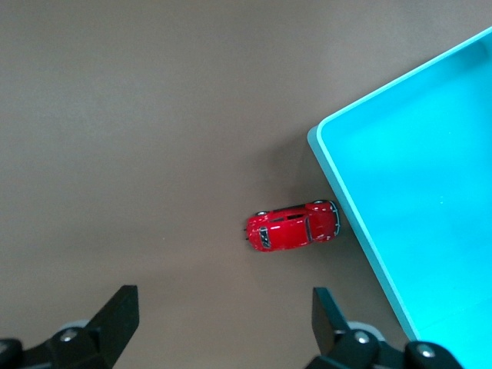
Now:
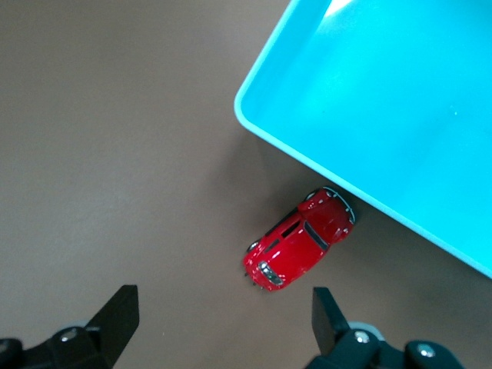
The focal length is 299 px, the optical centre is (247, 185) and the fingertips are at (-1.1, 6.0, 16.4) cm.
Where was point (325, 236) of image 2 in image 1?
[314, 233]
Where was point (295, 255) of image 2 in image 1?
[287, 235]
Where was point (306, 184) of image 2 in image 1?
[319, 192]
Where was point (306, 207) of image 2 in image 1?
[311, 208]
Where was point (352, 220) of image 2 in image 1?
[336, 233]
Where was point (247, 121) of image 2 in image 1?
[320, 137]
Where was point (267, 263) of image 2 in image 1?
[267, 229]
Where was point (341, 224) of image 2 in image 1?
[327, 232]
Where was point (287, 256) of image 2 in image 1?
[282, 232]
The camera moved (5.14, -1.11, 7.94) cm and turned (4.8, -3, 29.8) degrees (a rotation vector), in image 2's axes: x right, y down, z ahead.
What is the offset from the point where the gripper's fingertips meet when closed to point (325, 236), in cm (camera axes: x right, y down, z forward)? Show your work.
Match in image 1: (314, 233)
Lens distortion: small
With the camera's turn undone = (314, 233) rotated by (-4.8, 3, -29.8) degrees = (353, 214)
Shift in x = 353 − 325 = 28 px
Pixels from centre = 353 − 247 = 106 px
Depth = (focal length × move right − pixels from centre × move ahead) ÷ shift = (299 × 5.14 − 106 × 7.94) ÷ 28 = (1536.86 − 841.64) ÷ 28 = 695.22 ÷ 28 = 24.8 cm
Right of the camera = (x − centre x) × depth ÷ focal length = (325 − 247) × 24.8 ÷ 299 = 6.5 cm
Down from the camera = (y − centre y) × depth ÷ focal length = (236 − 185) × 24.8 ÷ 299 = 4.2 cm
From the fingertips = (right, down, depth) − fingertips = (6.5, 4.2, 24.8) − (-1.1, 6.0, 16.4) = (7.6, -1.8, 8.4) cm
If I closed now, would that point be between the fingertips? no
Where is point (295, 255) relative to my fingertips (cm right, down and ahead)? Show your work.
Match in image 1: (287, 235)
Lens distortion: small
With the camera's turn undone = (287, 235) rotated by (-4.8, 3, -29.8) degrees = (330, 229)
Shift in x = 330 − 295 = 35 px
Pixels from centre = 330 − 247 = 83 px
Depth = (focal length × move right − pixels from centre × move ahead) ÷ shift = (299 × 5.14 − 83 × 7.94) ÷ 35 = (1536.86 − 659.02) ÷ 35 = 877.84 ÷ 35 = 25.1 cm
Right of the camera = (x − centre x) × depth ÷ focal length = (295 − 247) × 25.1 ÷ 299 = 4.0 cm
Down from the camera = (y − centre y) × depth ÷ focal length = (255 − 185) × 25.1 ÷ 299 = 5.9 cm
From the fingertips = (right, down, depth) − fingertips = (4.0, 5.9, 25.1) − (-1.1, 6.0, 16.4) = (5.1, -0.1, 8.7) cm
If I closed now, would that point be between the fingertips? no
